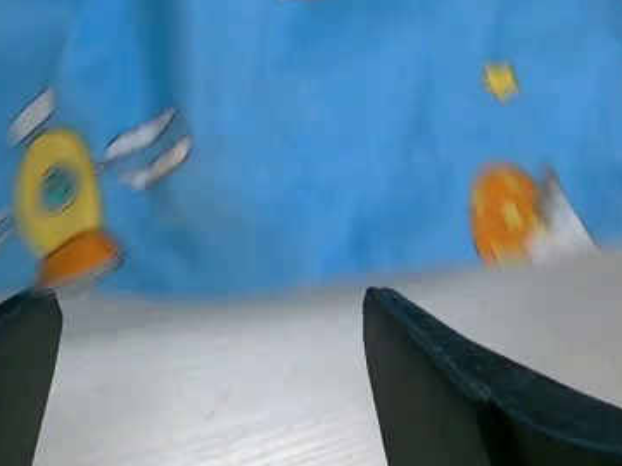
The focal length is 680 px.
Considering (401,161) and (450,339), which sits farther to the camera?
(401,161)

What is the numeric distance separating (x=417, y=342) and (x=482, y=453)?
0.030 m

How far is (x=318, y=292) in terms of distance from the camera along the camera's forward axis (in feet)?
0.959

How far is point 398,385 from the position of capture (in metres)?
0.121

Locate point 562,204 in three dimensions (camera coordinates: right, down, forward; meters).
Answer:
(0.075, -0.009, 0.212)

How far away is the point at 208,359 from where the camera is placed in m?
0.268

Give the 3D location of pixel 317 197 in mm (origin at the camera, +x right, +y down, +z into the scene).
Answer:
(1, -10, 199)

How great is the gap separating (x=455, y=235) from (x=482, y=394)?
119 millimetres

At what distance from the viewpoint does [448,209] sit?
0.204 meters

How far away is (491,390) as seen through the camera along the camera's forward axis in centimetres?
9.0

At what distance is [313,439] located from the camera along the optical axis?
0.292 meters

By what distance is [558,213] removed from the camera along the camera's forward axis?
21.1cm

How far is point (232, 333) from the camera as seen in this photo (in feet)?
0.896

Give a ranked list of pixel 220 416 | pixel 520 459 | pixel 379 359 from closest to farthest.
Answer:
pixel 520 459 → pixel 379 359 → pixel 220 416

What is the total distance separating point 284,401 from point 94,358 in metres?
0.083

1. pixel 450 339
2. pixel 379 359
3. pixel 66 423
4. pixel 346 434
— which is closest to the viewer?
pixel 450 339

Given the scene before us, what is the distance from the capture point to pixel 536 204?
21.0 cm

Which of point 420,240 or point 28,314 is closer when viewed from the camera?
point 28,314

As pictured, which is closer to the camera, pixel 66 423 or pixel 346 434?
pixel 66 423

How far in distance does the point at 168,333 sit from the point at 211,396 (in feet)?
0.104

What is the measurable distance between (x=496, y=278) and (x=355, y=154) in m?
0.165

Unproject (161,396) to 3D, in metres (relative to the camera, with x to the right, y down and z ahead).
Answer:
(-0.058, 0.064, 0.259)
